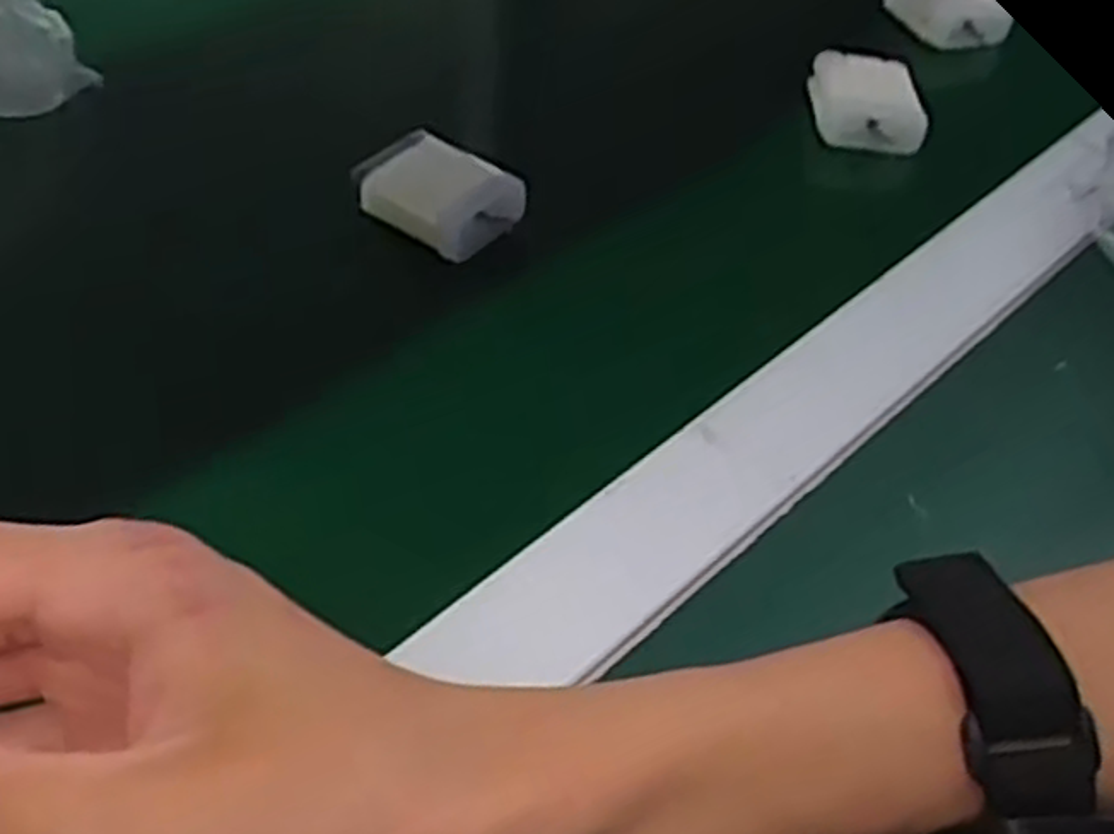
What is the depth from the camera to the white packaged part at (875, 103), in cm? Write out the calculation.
Opposite edges: (811, 111), (926, 112)
True size parallel to the image plane ≈ 4.8 cm
Apparent size = sqrt((926 - 811)^2 + (112 - 111)^2) = 115 px
Focal length ≈ 1140 px
Depth = focal length * true size / apparent size = 1140 * 4.8 / 115 = 47.6 cm
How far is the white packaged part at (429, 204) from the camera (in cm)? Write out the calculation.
Opposite edges: (374, 155), (506, 232)
True size parallel to the image plane ≈ 5.6 cm
Apparent size = sqrt((506 - 374)^2 + (232 - 155)^2) = 153 px
Depth = focal length * true size / apparent size = 1140 * 5.6 / 153 = 41.7 cm
